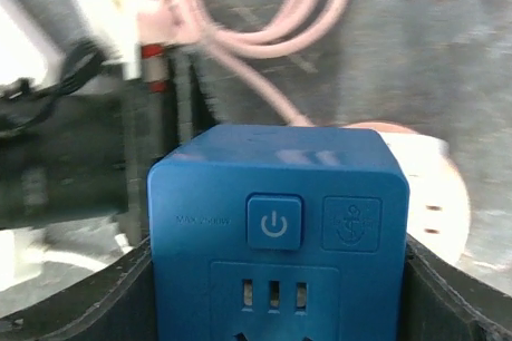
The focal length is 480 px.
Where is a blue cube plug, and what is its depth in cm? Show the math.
Pixel: (277, 203)
Edges: (152, 252), (402, 266)
Span in pixels = √((402 − 152)² + (266 − 252)²) = 250 px
Physical span ≈ 5.7 cm
Depth = focal length × physical span ÷ span in pixels = 480 × 5.7 ÷ 250 = 10.9 cm
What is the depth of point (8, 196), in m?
0.19
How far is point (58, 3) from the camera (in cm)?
33.0
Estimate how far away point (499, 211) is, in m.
0.28
